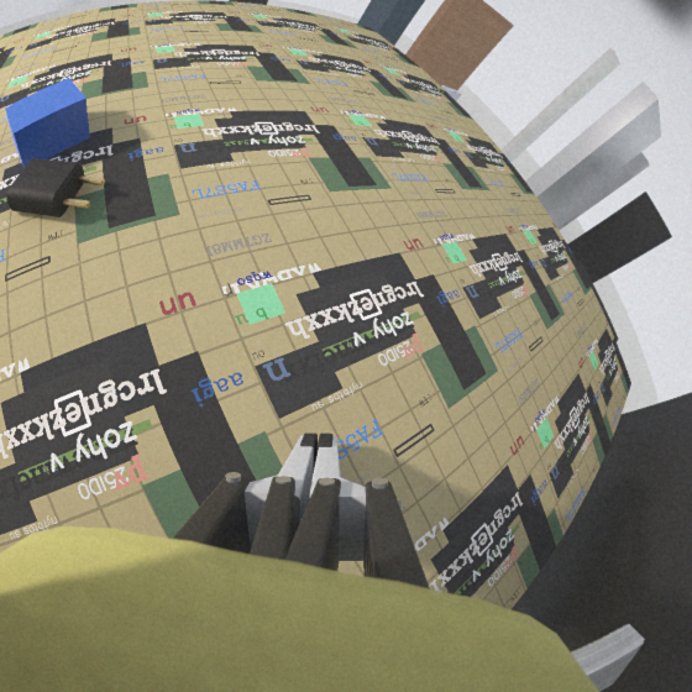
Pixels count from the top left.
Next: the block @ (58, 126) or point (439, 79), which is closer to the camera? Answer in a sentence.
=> The block @ (58, 126) is closer.
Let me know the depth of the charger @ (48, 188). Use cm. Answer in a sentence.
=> I'd say 11.4 centimeters.
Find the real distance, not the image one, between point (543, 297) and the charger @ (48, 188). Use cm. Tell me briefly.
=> Best guess: 42.5 centimeters.
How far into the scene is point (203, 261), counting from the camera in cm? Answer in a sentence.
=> That's 16.3 centimeters.
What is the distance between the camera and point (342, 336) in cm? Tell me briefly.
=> Estimated at 18.4 centimeters.
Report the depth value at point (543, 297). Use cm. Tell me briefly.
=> Depth: 30.6 centimeters.
